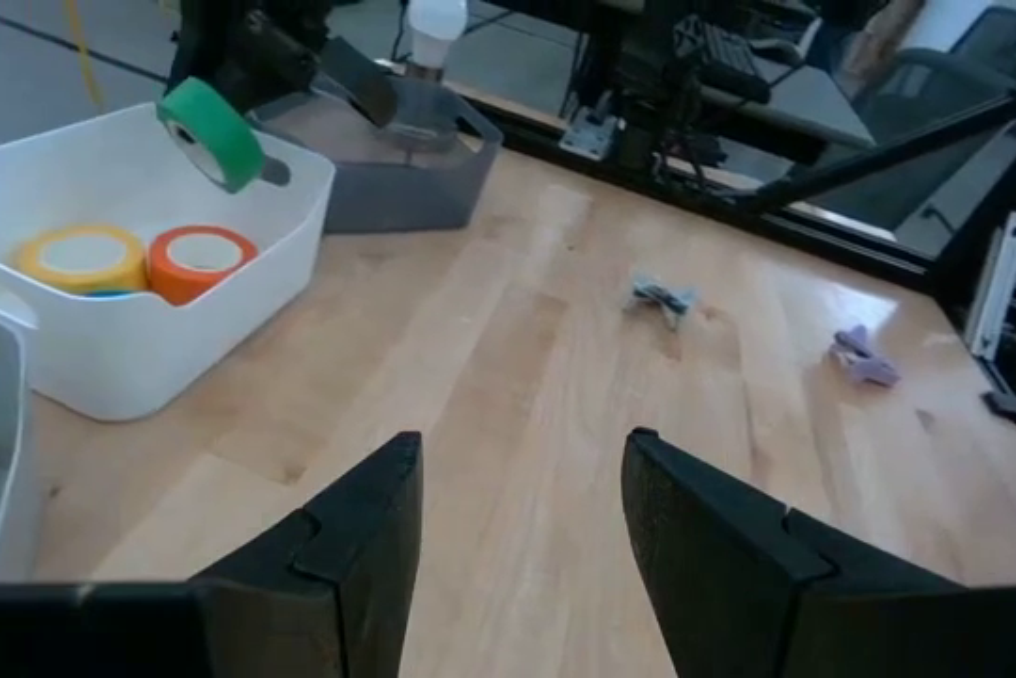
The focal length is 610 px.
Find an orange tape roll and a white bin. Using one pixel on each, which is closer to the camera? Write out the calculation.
Orange tape roll: at (196, 253), depth ~ 36.0 cm
White bin: at (121, 349), depth ~ 26.5 cm
Comparison: 26.5 < 36.0
Answer: white bin
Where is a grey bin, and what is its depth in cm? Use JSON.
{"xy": [412, 168], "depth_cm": 45.4}
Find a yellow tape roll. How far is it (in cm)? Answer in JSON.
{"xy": [83, 260], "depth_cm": 33.0}
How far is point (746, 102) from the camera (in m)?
0.89
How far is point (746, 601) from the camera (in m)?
0.07
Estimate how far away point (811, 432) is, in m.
0.41
